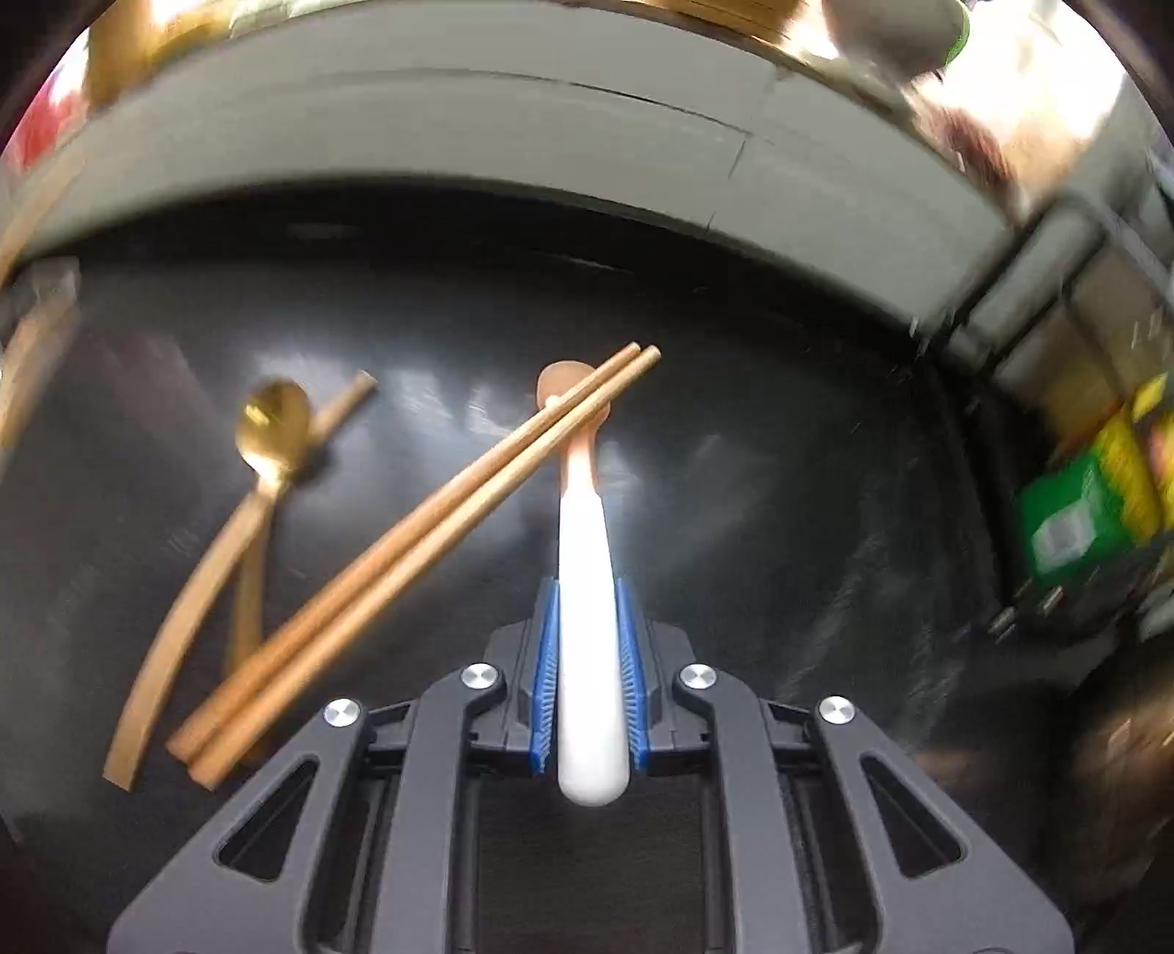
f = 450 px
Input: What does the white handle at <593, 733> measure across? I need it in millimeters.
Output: 14 millimeters
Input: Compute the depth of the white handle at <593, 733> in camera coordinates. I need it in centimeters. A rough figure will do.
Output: 8 centimeters
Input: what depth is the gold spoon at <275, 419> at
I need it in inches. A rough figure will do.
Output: 6 inches
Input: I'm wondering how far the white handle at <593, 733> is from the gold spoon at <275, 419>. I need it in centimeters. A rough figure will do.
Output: 16 centimeters
